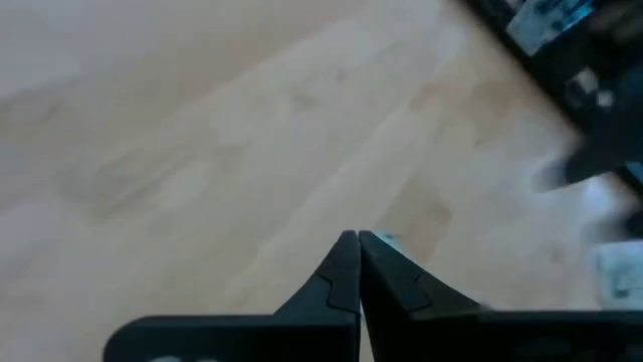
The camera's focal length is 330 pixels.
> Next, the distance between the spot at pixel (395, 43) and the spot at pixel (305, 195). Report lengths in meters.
0.205 meters.
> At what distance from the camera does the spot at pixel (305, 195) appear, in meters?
0.215 meters.
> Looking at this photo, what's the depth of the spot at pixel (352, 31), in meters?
0.303 meters.
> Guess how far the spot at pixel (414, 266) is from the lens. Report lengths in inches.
3.1 inches.
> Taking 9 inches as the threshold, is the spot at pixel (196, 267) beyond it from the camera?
No.
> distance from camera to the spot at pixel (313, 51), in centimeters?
27.0 centimeters.
